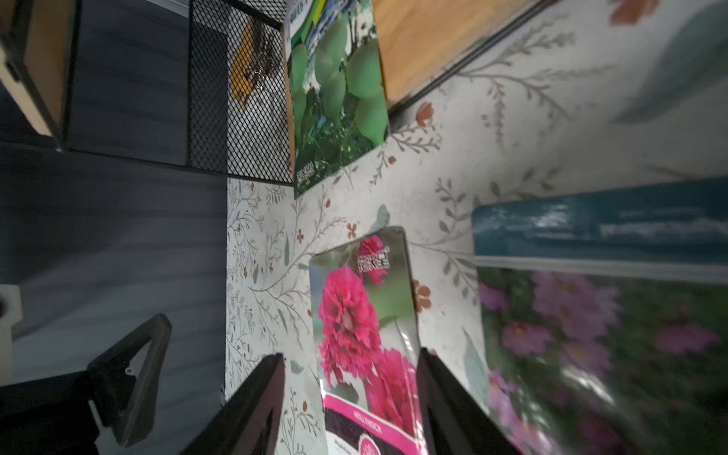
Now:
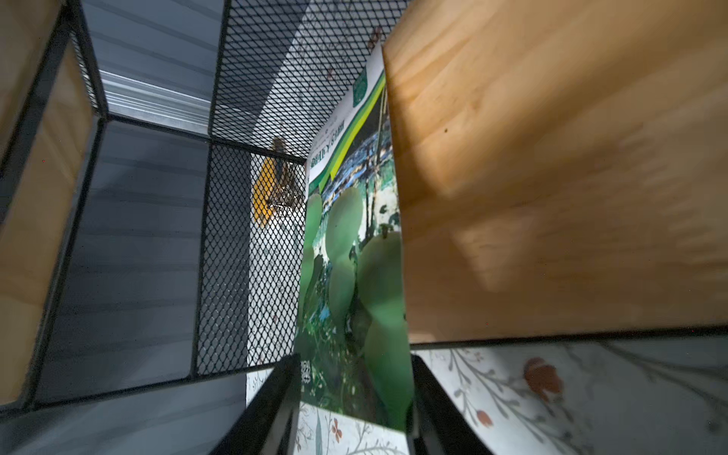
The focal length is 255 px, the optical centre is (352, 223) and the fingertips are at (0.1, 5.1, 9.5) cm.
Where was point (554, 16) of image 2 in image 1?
out of view
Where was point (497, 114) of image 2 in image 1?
out of view
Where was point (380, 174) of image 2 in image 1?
[359, 1]
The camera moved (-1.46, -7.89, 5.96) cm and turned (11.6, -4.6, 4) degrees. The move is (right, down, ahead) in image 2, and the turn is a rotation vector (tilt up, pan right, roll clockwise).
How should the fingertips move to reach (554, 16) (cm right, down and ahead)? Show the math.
Match in image 1: out of view, so can't triangulate
Depth ≈ 7.8 cm
Right of the camera ≈ 6.2 cm
Down from the camera ≈ -5.9 cm
Offset = (right, down, depth) − fingertips = (6.2, -5.9, 7.8) − (0.1, 5.1, 9.5) = (6.1, -11.0, -1.7) cm
Would the fingertips close on that exact spot? no
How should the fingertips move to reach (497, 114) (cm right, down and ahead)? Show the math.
Match in image 1: out of view, so can't triangulate
Depth ≈ 9.1 cm
Right of the camera ≈ 5.2 cm
Down from the camera ≈ -3.6 cm
Offset = (right, down, depth) − fingertips = (5.2, -3.6, 9.1) − (0.1, 5.1, 9.5) = (5.1, -8.7, -0.4) cm
Would the fingertips close on that exact spot? no
